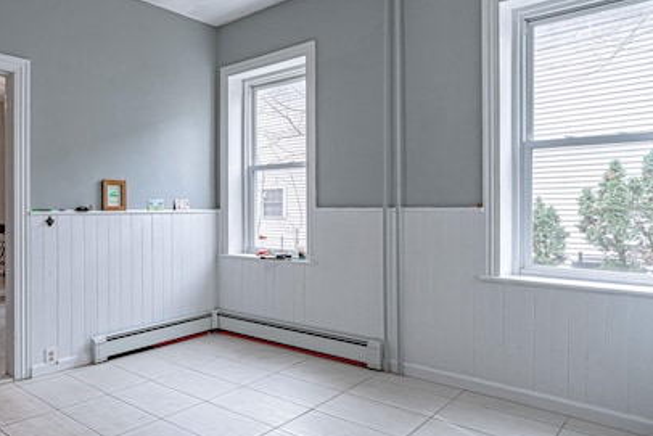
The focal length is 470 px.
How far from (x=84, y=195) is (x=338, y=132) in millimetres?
2039

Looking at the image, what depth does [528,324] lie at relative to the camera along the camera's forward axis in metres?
2.96

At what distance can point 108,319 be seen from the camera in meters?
3.62

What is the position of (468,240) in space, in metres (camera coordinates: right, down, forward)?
(0.90, 0.14, 3.15)

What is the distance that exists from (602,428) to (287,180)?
287cm

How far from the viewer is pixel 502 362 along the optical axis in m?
3.05

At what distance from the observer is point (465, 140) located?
3.17 metres

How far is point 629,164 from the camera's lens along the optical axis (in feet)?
9.23

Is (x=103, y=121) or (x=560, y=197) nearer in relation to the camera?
(x=560, y=197)

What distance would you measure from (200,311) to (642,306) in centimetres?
338

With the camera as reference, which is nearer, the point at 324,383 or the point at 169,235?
the point at 324,383

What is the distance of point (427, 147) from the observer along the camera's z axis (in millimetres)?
3318

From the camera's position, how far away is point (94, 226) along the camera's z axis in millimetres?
3512

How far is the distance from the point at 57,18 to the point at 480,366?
3.83 meters

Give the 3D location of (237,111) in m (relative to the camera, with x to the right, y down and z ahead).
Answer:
(-0.89, -1.05, 4.57)

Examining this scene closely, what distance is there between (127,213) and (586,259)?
326 cm

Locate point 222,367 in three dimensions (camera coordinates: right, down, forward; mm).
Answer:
(-789, 1120, 3494)

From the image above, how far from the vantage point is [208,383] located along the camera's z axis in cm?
317

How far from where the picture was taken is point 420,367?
3.36 m

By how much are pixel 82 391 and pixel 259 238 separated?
6.83 ft

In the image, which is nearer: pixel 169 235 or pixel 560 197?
pixel 560 197
